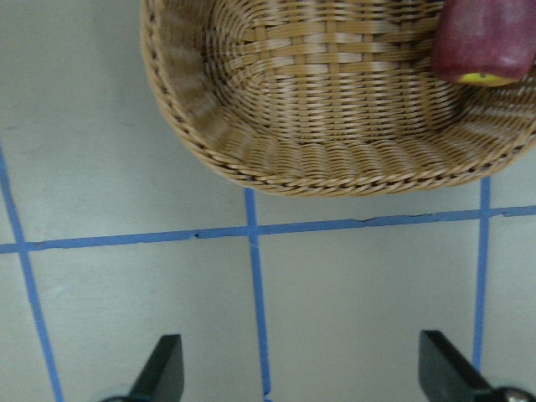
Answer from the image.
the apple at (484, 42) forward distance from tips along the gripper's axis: 15 centimetres
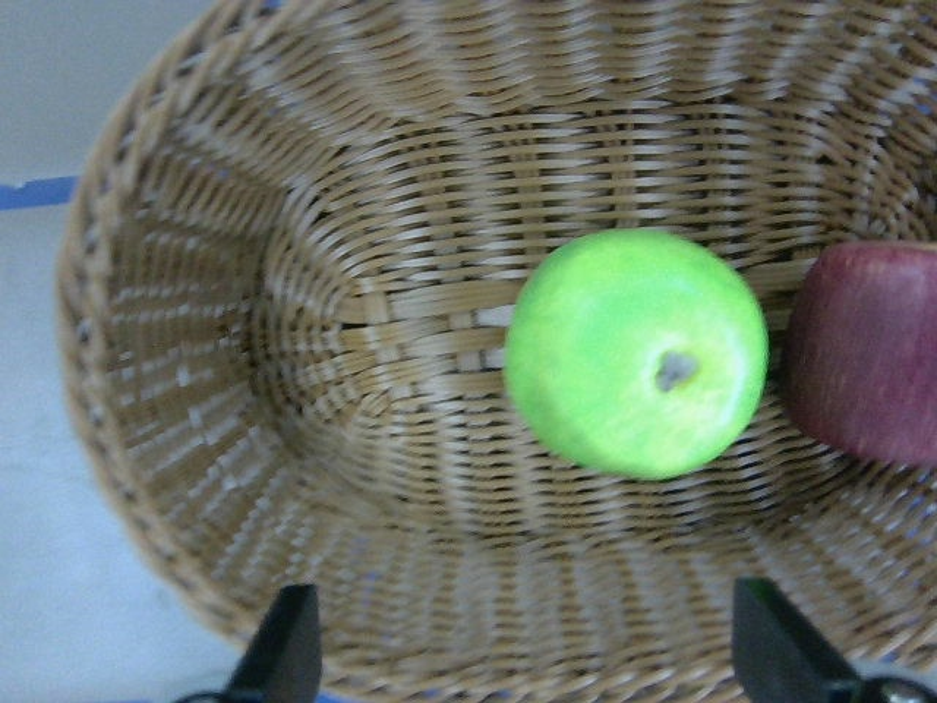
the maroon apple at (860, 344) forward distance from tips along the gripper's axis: 5 centimetres
